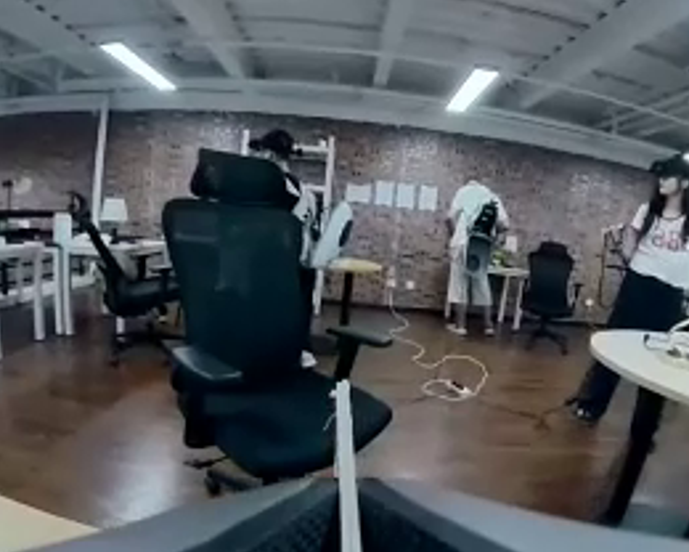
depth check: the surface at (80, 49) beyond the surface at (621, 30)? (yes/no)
yes
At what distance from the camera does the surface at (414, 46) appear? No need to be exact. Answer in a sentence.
It's 3.4 m away.
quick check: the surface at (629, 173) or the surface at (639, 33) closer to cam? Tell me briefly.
Closer: the surface at (639, 33)
